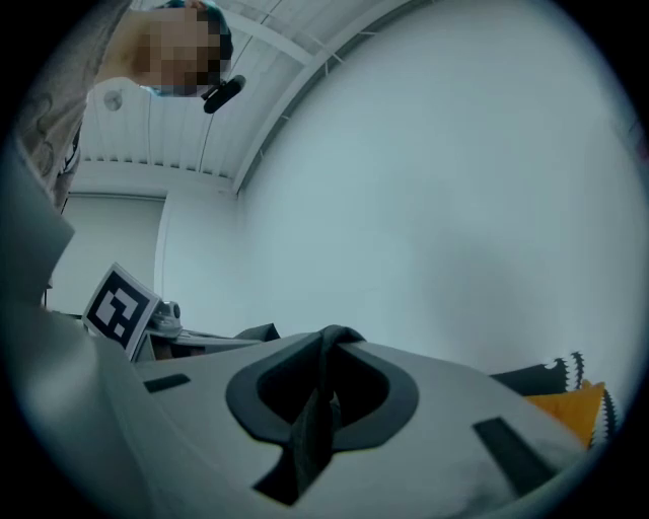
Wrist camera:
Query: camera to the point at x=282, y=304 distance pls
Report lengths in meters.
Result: 1.121 meters from the camera.
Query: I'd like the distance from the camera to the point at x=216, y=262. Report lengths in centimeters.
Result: About 165.2 centimeters from the camera.
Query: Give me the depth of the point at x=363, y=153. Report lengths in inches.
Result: Roughly 26.2 inches from the viewpoint.
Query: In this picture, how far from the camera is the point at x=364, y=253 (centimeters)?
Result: 65.7 centimeters, roughly.
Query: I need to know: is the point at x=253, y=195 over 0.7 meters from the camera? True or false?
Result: True
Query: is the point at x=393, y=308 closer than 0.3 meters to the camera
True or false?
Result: False
